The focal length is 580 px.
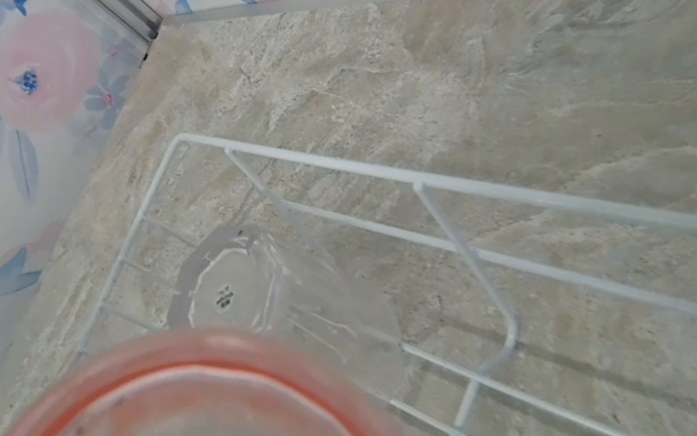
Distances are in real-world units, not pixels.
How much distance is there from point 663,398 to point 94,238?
1.517ft

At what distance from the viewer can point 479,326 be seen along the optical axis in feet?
1.032

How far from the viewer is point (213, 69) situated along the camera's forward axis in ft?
1.769

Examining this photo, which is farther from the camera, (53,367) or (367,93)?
(53,367)

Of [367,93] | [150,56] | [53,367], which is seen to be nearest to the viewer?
[367,93]

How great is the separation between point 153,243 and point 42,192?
0.250m

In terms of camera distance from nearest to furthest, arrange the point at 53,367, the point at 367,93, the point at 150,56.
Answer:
the point at 367,93, the point at 53,367, the point at 150,56

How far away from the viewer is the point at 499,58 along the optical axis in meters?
0.372

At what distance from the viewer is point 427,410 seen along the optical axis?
1.021 feet

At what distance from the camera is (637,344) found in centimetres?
28.0

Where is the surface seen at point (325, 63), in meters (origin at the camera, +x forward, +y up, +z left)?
(0.455, 0.113, 0.022)

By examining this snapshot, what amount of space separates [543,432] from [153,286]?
0.993 ft

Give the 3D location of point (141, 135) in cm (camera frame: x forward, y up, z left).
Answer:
(57.1, 8.1, 21.9)

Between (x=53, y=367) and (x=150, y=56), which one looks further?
(x=150, y=56)

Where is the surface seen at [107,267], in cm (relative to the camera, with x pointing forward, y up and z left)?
(51.0, -4.4, 22.7)

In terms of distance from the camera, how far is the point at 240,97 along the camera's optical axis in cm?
50.0

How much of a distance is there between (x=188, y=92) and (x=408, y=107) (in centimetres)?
25.3

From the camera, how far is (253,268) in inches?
9.99

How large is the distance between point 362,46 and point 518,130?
144 millimetres

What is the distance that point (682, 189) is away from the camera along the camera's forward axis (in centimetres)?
29.5

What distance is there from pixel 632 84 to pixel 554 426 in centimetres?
16.0

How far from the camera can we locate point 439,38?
0.402 meters
